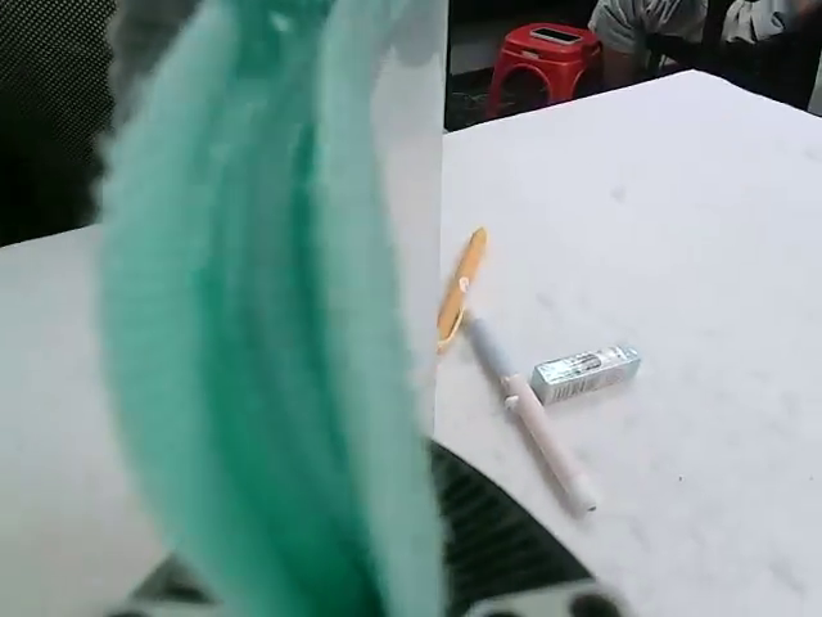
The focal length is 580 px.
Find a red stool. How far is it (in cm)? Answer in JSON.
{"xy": [558, 63], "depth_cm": 182.1}
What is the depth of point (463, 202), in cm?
46.9
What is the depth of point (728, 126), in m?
0.580
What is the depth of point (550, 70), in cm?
185.4
